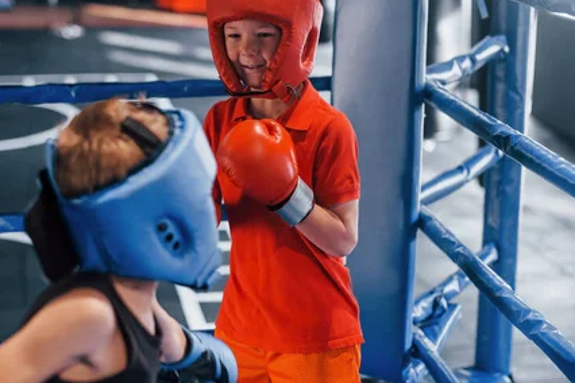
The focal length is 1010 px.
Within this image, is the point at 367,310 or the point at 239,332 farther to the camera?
the point at 367,310

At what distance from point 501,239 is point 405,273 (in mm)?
413

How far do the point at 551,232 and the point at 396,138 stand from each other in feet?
8.05

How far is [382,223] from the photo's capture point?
2.24 m

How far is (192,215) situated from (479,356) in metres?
1.69

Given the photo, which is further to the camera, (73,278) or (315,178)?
(315,178)

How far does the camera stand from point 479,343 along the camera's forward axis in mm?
2748

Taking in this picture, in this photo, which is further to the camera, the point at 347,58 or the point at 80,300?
the point at 347,58

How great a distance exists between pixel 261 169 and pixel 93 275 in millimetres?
398

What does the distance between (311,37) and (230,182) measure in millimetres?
295

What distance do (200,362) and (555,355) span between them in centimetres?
54

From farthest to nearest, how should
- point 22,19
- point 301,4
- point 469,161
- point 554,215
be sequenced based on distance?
1. point 22,19
2. point 554,215
3. point 469,161
4. point 301,4

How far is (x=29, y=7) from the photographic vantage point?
39.3ft

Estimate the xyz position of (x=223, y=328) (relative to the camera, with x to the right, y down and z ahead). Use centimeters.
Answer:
(-12, 25, 184)

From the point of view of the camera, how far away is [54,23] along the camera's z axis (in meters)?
10.7

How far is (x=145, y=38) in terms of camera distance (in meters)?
9.71

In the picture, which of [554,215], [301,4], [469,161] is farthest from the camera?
[554,215]

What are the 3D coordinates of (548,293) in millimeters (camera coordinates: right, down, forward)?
(963, 376, 3741)

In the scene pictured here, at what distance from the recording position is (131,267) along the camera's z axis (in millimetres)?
1248

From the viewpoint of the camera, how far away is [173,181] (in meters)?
1.22

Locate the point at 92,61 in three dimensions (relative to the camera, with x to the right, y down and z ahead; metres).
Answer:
(-1.65, -1.10, 8.44)

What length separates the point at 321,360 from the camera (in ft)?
5.78

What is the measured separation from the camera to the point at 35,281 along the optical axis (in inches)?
150
